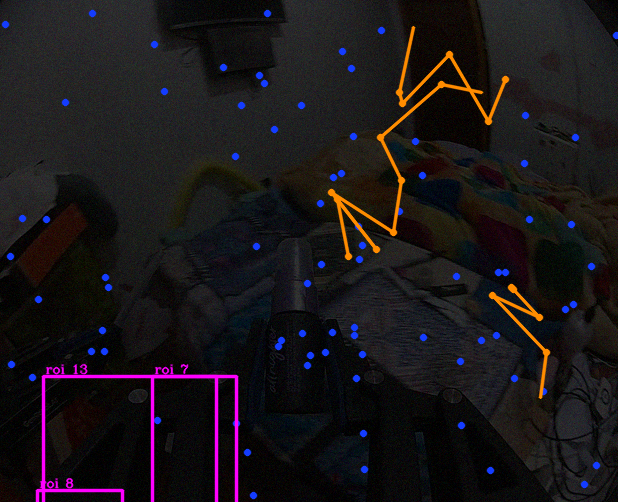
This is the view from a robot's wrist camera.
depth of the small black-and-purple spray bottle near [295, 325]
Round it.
about 11 cm
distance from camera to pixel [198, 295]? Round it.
about 47 cm
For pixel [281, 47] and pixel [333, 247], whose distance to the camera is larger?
pixel [281, 47]
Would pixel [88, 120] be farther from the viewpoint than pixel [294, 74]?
no
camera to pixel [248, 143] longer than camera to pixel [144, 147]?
yes
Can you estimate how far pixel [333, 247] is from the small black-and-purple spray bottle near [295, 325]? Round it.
about 48 cm
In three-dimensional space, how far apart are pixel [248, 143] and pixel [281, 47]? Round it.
about 69 cm
